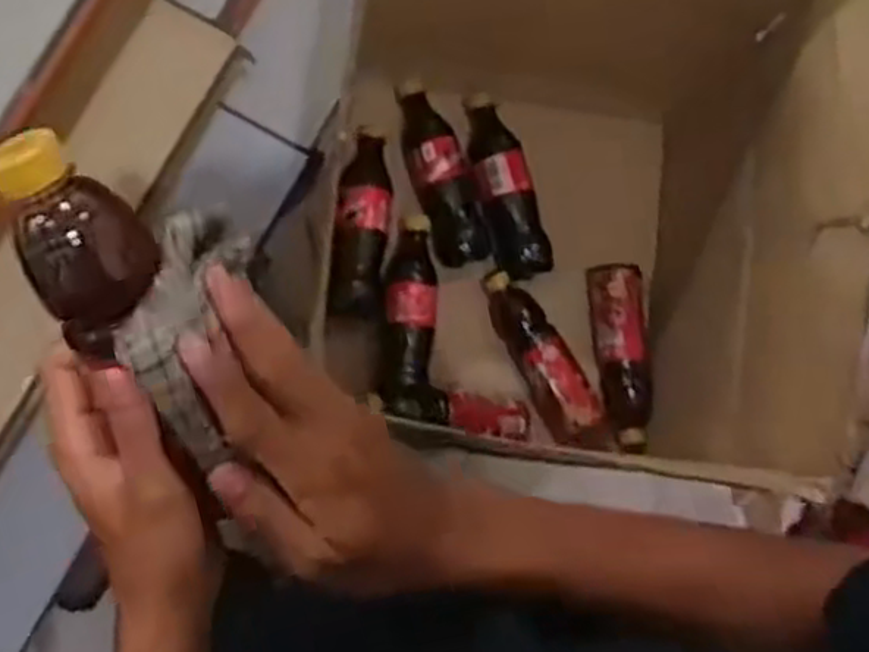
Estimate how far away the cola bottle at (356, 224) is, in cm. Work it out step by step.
Opposite edges: (371, 134), (351, 317)
True span ≈ 20.1 cm
Span in the image = √((371 − 351)² + (317 − 134)²) = 184 px
Focal length ≈ 1000 px
Depth = focal length × true span / span in the image = 1000 × 20.1 / 184 = 109.2 cm
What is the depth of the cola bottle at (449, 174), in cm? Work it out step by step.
Opposite edges: (409, 80), (467, 263)
True span ≈ 21.3 cm
Span in the image = √((467 − 409)² + (263 − 80)²) = 192 px
Depth = focal length × true span / span in the image = 1000 × 21.3 / 192 = 110.9 cm
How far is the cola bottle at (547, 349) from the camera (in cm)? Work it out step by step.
Opposite edges: (492, 270), (595, 449)
True span ≈ 22.6 cm
Span in the image = √((595 − 492)² + (449 − 270)²) = 207 px
Depth = focal length × true span / span in the image = 1000 × 22.6 / 207 = 109.2 cm
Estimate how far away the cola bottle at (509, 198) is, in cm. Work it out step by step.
Opposite edges: (476, 94), (530, 278)
True span ≈ 21.2 cm
Span in the image = √((530 − 476)² + (278 − 94)²) = 192 px
Depth = focal length × true span / span in the image = 1000 × 21.2 / 192 = 110.4 cm
